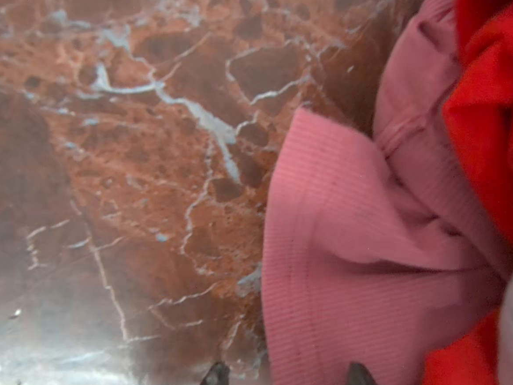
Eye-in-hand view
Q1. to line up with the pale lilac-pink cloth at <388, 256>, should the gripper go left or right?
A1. right

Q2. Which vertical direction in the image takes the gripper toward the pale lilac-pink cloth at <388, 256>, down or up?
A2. up

